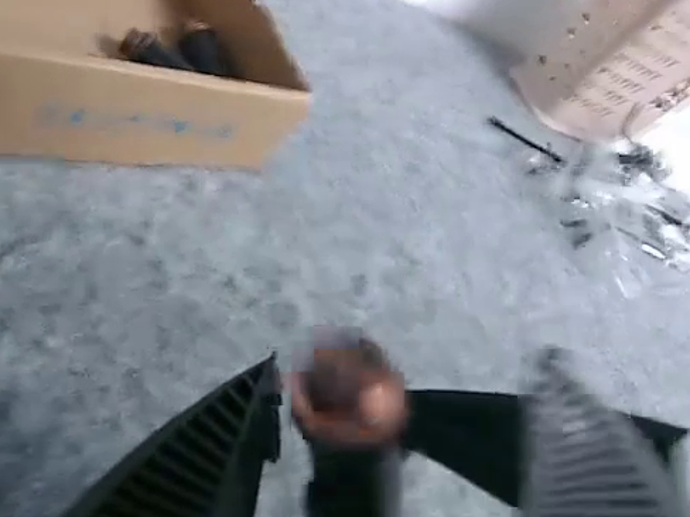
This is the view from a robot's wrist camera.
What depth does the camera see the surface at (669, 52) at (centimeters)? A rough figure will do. 55 cm
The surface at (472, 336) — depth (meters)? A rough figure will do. 0.34 m
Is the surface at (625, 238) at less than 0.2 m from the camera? no
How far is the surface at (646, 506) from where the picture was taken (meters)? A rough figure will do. 0.08 m
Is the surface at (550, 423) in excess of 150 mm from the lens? no
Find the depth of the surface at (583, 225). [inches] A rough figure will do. 19 in
